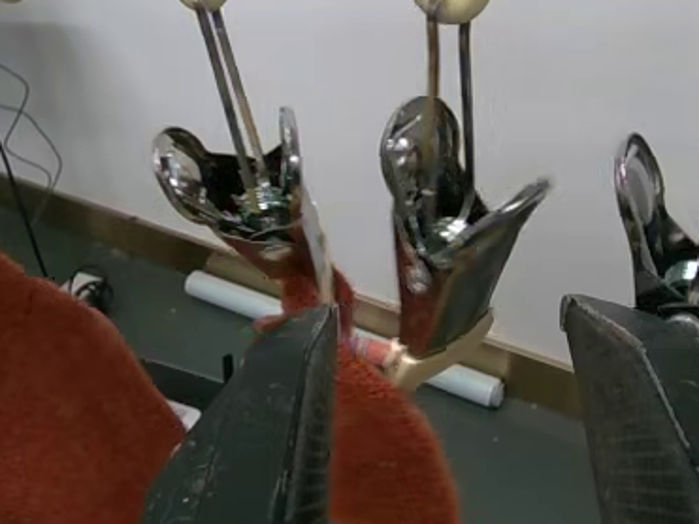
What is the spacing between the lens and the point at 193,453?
7.3cm

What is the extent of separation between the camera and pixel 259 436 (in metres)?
0.072

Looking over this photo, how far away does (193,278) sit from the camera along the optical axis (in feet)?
4.381

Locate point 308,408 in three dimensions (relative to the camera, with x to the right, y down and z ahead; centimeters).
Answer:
(-0.4, 1.5, 7.9)

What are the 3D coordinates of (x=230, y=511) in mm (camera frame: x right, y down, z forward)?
(-10, 22, 65)

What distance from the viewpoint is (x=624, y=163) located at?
0.616ft

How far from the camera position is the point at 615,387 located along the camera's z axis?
0.084 m

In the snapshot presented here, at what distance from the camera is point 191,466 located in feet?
0.233

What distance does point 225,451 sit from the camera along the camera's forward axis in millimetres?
71

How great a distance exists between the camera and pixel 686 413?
6.9 cm

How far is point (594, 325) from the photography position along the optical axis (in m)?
0.092

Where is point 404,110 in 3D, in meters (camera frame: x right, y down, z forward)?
(0.013, -0.037, 0.177)
